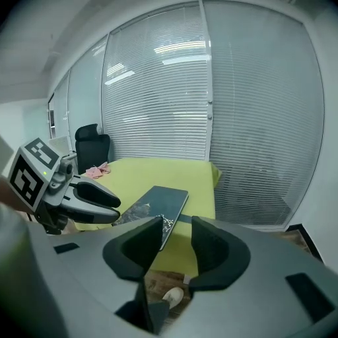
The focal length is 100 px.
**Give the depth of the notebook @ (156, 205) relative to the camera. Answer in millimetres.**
278 mm from the camera.

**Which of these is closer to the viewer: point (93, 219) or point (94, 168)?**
Point (93, 219), it seems.

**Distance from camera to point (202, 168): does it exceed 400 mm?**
Yes.

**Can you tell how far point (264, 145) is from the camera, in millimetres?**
That's 498 mm.

